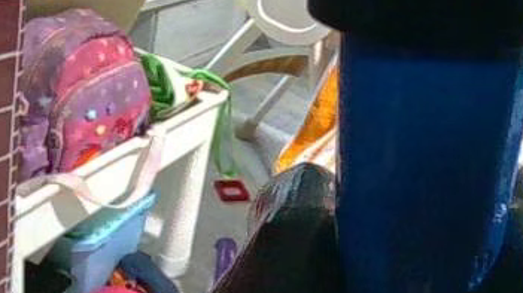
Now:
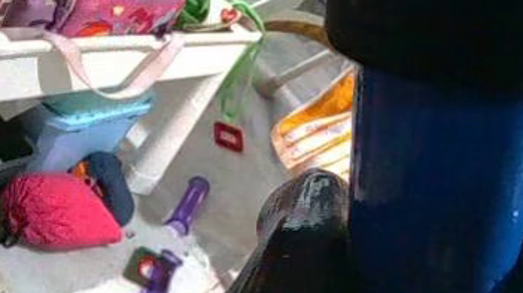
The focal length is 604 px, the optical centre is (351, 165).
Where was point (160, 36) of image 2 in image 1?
[143, 134]
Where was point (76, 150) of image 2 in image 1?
[107, 263]
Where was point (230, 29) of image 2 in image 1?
[198, 99]
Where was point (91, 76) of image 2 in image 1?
[99, 195]
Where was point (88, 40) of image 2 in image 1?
[86, 167]
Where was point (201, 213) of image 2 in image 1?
hidden
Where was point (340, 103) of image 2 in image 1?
[323, 123]
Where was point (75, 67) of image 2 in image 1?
[84, 194]
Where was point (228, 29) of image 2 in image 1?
[197, 100]
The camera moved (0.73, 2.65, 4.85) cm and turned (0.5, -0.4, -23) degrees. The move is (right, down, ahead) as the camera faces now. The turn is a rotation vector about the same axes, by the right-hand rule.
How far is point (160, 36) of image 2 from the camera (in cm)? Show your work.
In image 1: (143, 134)
Lens distortion: small
Corrected for the turn = (143, 134) rotated by (-0.5, 0.4, 23) degrees = (175, 62)
Shift in y = 62 - 36 = 26 px
Pixels from centre = 62 - 165 = -103 px
Depth = (focal length * move down - pixels from centre * move ahead) / shift = (604 * 2.65 - (-103) * 4.85) / 26 = (1600.6 - (-499.55)) / 26 = 2100.15 / 26 = 80.8 cm
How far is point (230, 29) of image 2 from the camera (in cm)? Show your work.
In image 1: (198, 99)
Lens distortion: small
Corrected for the turn = (198, 99) rotated by (-0.5, 0.4, 23) degrees = (239, 51)
Shift in y = 51 - 29 = 22 px
Pixels from centre = 51 - 165 = -114 px
Depth = (focal length * move down - pixels from centre * move ahead) / shift = (604 * 2.65 - (-114) * 4.85) / 22 = (1600.6 - (-552.9)) / 22 = 2153.5 / 22 = 97.9 cm
